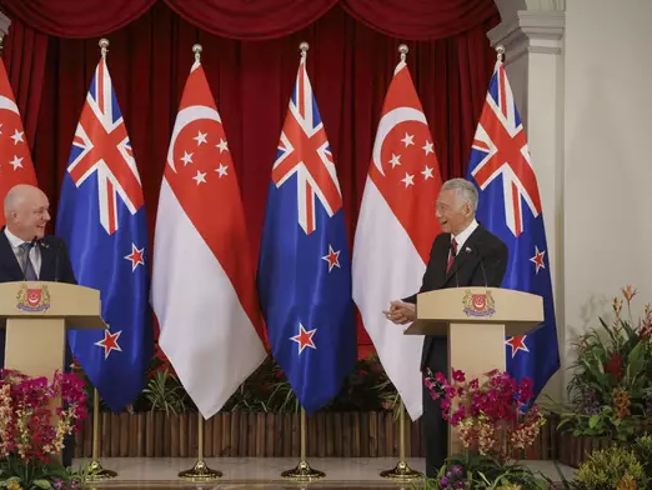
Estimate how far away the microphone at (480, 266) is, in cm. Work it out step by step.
Edges: (470, 247), (484, 286)
Physical size parallel to the image plane ~ 17.4 cm
Apparent size = sqrt((484 - 470)**2 + (286 - 247)**2) = 41 px
Focal length ~ 1080 px
Depth = focal length * physical size / apparent size = 1080 * 17.4 / 41 = 458.3 cm
